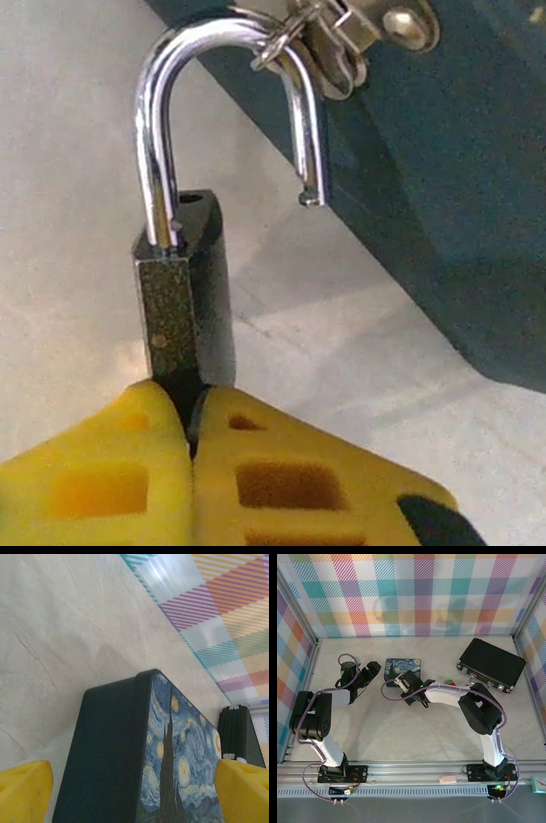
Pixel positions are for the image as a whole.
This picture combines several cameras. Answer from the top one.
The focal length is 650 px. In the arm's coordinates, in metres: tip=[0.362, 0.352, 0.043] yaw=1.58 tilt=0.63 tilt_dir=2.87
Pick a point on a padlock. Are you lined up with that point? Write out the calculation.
Padlock: pixel (186, 276)
Going straight down, the gripper lands at: (163, 398)
Error right in the image ≈ -0.003 m
Error up in the image ≈ 0.022 m
Image right, in the arm's axes = (cos(yaw), sin(yaw)) = (cos(1.58), sin(1.58)) = (-0.009, 1.000)
Image up, in the arm's axes = (-sin(yaw), cos(yaw)) = (-1.000, -0.009)
Move = error right · image right + error up · image up = -0.003 · (-0.009, 1.000) + 0.022 · (-1.000, -0.009) = (-0.022, -0.003) m
Target = tip + move = (0.362, 0.352) + (-0.022, -0.003) = (0.340, 0.349) m
Length of the move = √((-0.022)² + (-0.003)²) = 0.022 m
Lined up (within 0.02 m)? 0.022 ≥ 0.02, so no
